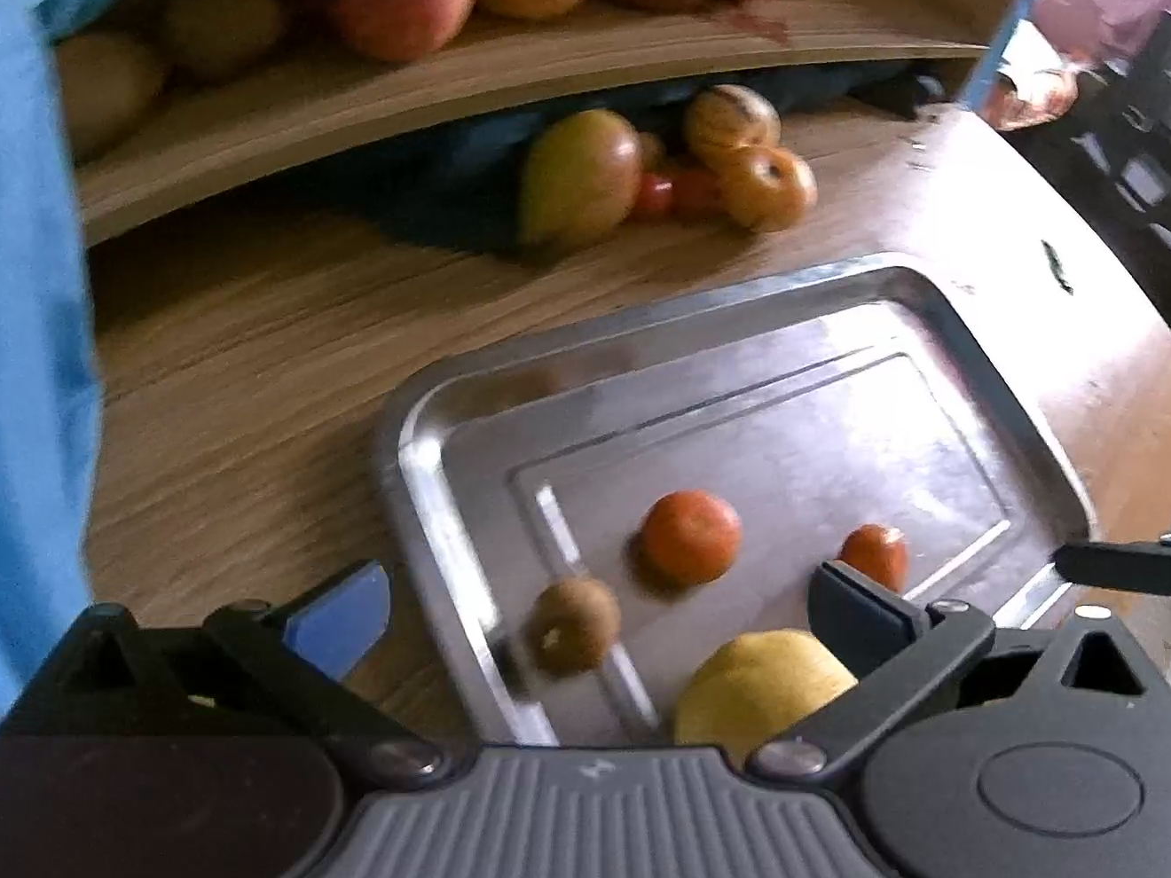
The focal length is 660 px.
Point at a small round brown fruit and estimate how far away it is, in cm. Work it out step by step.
Pixel: (575, 623)
Endpoints: (527, 626), (620, 626)
Size in the image = 620 - 527 = 93 px
Physical size ≈ 2.8 cm
Depth = focal length × physical size / size in the image = 660 × 2.8 / 93 = 19.9 cm
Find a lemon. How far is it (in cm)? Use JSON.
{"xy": [762, 683], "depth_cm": 16.1}
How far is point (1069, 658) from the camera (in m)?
0.065
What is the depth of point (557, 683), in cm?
19.8
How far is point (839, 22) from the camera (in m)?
0.364
